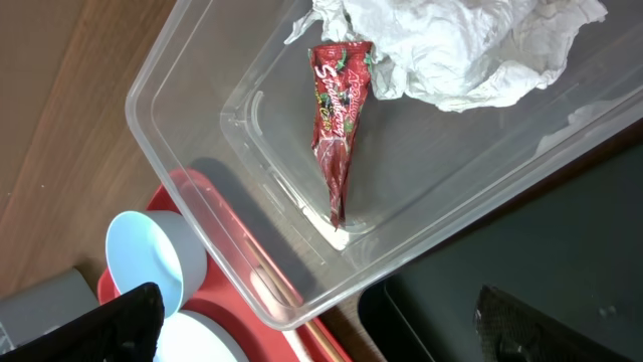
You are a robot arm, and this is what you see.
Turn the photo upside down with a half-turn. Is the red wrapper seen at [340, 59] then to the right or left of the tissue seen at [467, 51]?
right
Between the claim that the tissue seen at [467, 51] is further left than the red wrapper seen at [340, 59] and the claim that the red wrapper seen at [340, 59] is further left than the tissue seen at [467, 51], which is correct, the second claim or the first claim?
the second claim
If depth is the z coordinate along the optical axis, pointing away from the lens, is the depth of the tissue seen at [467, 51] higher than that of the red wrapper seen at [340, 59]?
no
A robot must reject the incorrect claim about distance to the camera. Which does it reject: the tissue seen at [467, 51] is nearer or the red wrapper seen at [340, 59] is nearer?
the red wrapper is nearer
